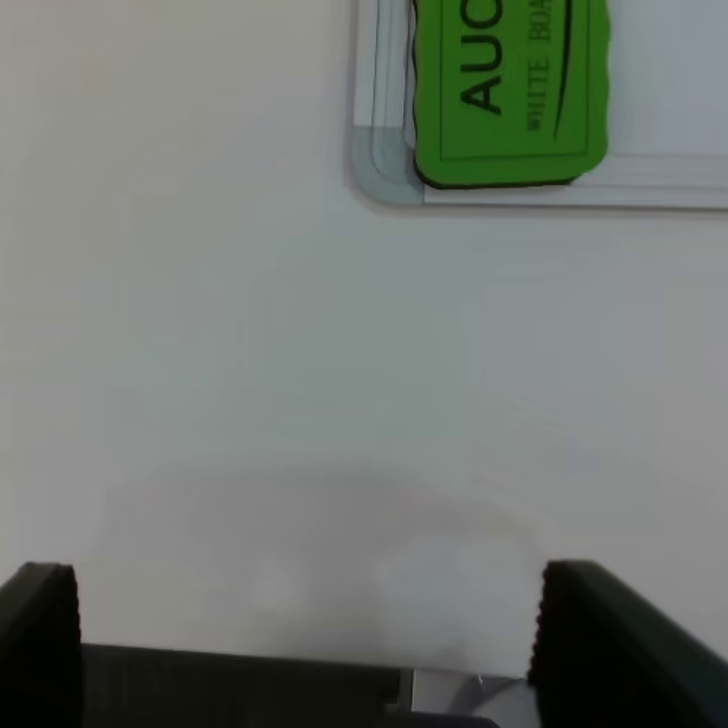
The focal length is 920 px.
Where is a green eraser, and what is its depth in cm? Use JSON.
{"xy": [513, 72], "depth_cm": 28.9}
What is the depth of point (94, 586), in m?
0.343
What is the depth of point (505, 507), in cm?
33.1
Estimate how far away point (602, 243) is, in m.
0.320
